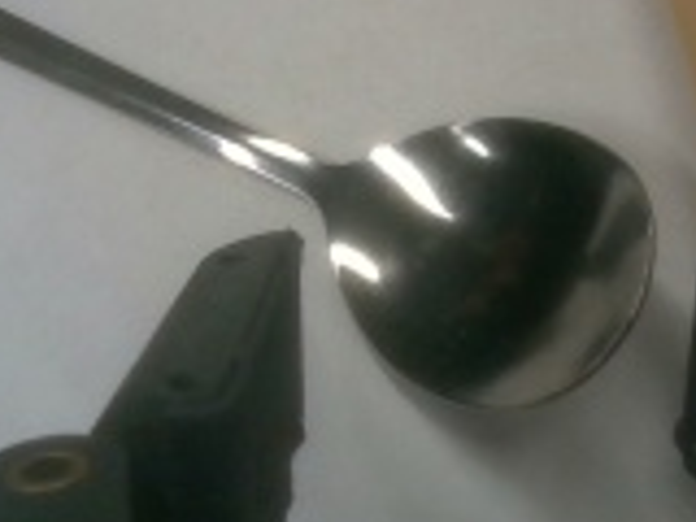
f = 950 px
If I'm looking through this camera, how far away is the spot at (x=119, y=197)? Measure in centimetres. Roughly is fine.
Roughly 15cm

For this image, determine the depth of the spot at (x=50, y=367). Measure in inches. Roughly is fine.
Roughly 6in

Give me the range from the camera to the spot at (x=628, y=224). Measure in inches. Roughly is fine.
Roughly 4in

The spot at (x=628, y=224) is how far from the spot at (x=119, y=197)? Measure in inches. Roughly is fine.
Roughly 3in

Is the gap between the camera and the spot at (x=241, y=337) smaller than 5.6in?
Yes

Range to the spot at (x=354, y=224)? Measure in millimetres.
Roughly 110mm

